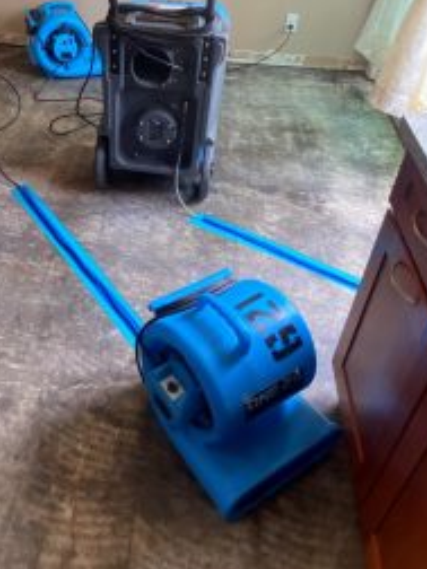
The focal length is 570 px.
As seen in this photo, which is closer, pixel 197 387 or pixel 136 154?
pixel 197 387

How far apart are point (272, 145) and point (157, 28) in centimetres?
104

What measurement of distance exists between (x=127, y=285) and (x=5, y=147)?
1.10 m

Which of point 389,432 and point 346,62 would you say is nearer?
point 389,432

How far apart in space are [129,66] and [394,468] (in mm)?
1563

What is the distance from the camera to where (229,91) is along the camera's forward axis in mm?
3252

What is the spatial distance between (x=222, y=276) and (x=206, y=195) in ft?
2.73

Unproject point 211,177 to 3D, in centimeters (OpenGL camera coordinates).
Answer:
(-2, 48, -248)

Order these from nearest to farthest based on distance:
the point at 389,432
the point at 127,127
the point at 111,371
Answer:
the point at 389,432 < the point at 111,371 < the point at 127,127

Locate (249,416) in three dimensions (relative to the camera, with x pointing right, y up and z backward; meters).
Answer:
(0.07, -0.28, -1.39)

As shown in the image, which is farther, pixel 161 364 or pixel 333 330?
pixel 333 330

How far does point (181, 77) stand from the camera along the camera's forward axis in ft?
6.82

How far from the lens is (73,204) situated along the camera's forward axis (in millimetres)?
2310

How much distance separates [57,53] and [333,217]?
184cm

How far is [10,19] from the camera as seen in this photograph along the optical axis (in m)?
3.36

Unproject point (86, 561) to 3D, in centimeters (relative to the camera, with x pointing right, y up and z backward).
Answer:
(-29, -60, -135)

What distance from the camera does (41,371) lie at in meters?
1.70

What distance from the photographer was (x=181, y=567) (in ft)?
4.53

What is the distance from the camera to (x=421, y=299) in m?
1.16

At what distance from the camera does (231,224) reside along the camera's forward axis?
2.32 meters

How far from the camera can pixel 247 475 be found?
4.75ft

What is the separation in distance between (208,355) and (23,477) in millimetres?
581

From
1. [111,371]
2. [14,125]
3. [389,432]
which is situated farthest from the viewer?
[14,125]
